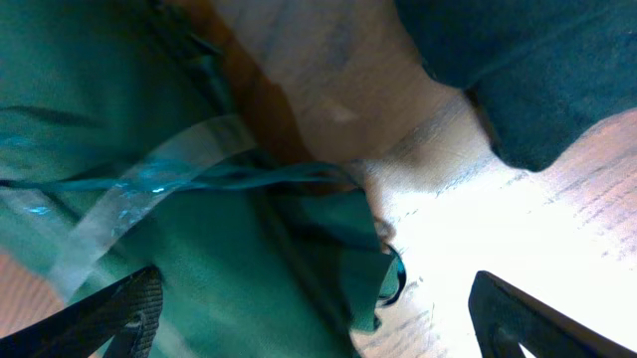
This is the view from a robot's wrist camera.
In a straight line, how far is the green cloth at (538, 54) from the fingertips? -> 9.1 centimetres
